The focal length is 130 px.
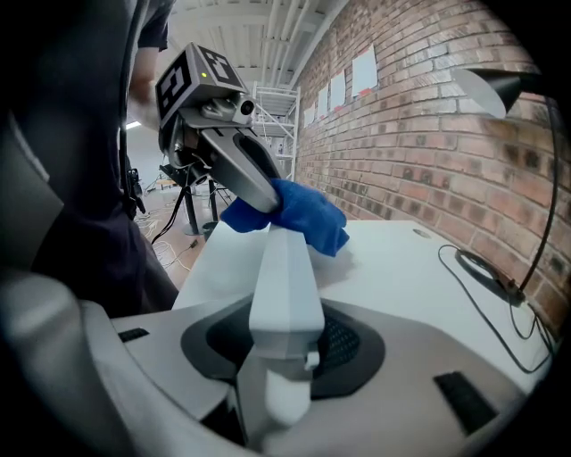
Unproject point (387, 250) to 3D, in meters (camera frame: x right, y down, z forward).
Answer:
(0.183, 0.043, 0.201)

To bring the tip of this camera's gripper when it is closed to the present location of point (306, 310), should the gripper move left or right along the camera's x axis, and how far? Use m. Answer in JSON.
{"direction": "right", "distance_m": 0.019}

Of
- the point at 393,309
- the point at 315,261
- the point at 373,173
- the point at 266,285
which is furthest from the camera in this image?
the point at 373,173

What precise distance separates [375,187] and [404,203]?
171 millimetres

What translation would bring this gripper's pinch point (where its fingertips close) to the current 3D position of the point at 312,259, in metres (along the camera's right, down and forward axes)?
(0.046, -0.008, 0.069)

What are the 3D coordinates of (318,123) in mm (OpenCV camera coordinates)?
(305, -915, 1016)

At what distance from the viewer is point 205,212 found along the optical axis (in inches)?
89.15

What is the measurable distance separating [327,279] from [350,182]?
28.81 inches

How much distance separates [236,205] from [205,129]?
82mm

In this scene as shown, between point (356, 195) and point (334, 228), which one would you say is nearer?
point (334, 228)

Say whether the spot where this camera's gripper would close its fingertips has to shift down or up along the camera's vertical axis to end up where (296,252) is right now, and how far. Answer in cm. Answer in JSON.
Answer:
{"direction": "up", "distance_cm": 3.2}

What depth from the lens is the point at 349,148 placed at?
2.242 feet

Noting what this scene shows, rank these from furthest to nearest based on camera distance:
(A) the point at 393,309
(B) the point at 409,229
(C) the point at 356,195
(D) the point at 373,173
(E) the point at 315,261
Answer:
1. (C) the point at 356,195
2. (D) the point at 373,173
3. (B) the point at 409,229
4. (E) the point at 315,261
5. (A) the point at 393,309

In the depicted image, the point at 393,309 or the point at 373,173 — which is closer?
the point at 393,309

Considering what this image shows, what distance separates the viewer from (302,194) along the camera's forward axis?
0.121 m

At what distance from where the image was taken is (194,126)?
0.084 metres

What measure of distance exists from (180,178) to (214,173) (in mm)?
76

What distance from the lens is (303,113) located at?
4.258ft

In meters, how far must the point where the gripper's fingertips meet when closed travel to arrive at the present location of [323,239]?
0.063

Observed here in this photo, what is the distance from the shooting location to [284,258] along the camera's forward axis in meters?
0.104

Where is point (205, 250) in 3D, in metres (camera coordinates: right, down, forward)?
(-0.111, 0.035, 0.174)

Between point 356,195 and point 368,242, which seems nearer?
point 368,242

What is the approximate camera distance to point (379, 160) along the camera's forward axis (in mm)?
493

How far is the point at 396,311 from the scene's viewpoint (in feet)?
0.322

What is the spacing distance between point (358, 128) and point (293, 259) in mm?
832

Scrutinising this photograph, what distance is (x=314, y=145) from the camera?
113.4cm
